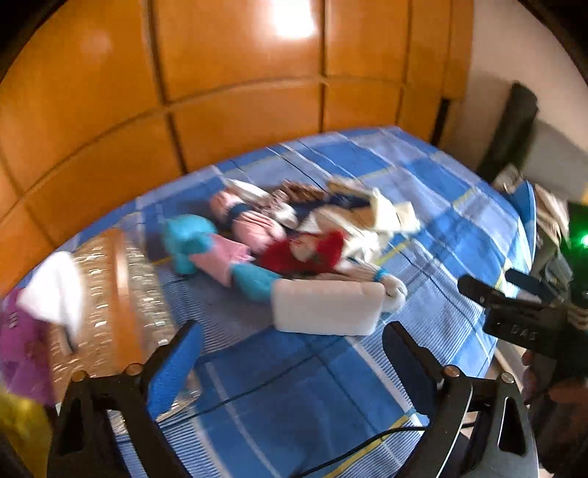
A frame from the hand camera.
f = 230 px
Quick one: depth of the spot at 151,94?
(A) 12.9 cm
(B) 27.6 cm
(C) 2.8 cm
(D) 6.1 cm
B

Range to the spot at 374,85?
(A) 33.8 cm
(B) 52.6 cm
B

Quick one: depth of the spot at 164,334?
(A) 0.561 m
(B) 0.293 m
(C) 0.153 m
C

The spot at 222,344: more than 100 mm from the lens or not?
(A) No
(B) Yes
B

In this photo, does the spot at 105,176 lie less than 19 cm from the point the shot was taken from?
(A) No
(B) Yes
A

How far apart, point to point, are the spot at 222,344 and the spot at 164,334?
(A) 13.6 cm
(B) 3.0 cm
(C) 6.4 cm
C

